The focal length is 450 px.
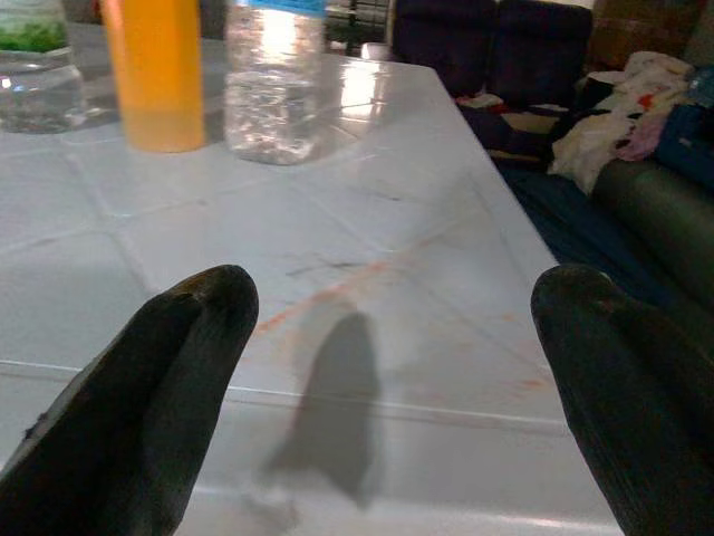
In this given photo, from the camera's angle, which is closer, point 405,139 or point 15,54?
point 15,54

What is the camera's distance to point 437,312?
180mm

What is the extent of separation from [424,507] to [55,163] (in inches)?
10.96

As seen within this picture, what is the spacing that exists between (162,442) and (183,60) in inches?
10.78

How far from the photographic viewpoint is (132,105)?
286mm

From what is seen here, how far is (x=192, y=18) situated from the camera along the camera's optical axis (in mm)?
270

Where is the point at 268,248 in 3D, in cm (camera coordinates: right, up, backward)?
(-4.3, 0.7, -20.9)

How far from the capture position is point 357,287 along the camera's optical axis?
189 mm

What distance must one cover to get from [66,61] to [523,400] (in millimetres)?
338

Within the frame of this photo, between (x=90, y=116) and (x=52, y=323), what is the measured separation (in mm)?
252

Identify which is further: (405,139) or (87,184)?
(405,139)

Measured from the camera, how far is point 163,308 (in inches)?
2.82

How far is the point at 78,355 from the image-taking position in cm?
14.1

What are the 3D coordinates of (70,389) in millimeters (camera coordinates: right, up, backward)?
(-39, -17, -60)

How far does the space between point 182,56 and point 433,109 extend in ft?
0.99

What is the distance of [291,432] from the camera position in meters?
0.13

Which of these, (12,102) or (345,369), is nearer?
(345,369)

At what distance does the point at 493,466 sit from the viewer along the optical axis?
0.405 ft

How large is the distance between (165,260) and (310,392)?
0.10 metres

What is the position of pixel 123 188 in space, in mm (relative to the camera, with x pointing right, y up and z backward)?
(-132, 42, -247)

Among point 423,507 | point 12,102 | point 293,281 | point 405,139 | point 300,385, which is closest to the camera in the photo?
point 423,507

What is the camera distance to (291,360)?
0.487 feet

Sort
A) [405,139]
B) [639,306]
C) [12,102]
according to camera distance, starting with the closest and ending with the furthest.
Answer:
[639,306]
[12,102]
[405,139]
